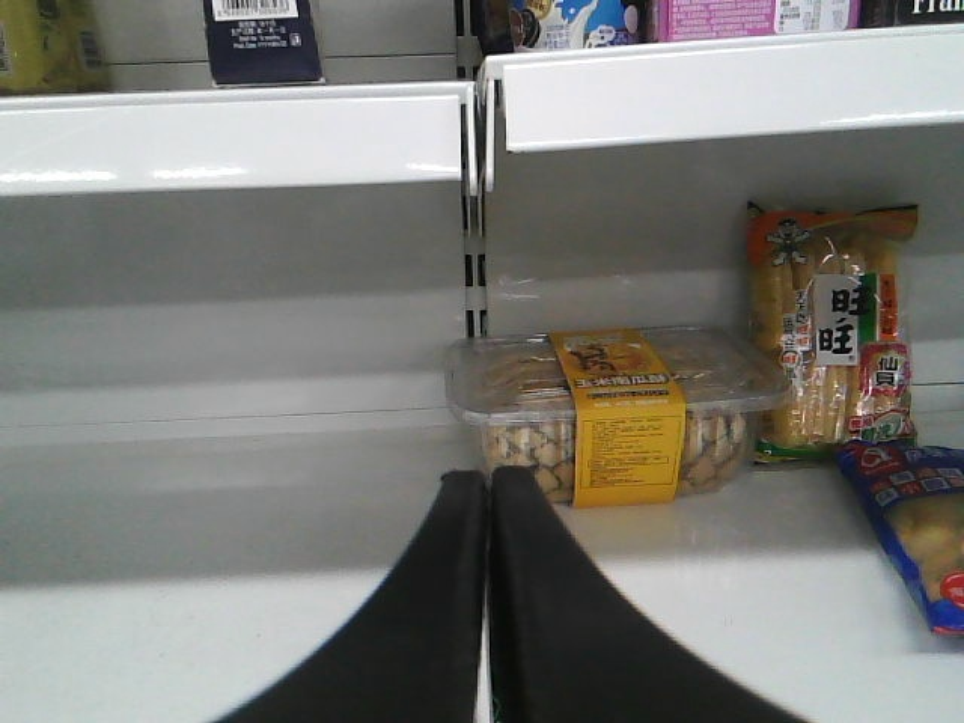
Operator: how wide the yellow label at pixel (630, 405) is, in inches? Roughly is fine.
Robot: 3 in.
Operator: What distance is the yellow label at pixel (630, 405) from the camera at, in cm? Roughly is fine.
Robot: 49 cm.
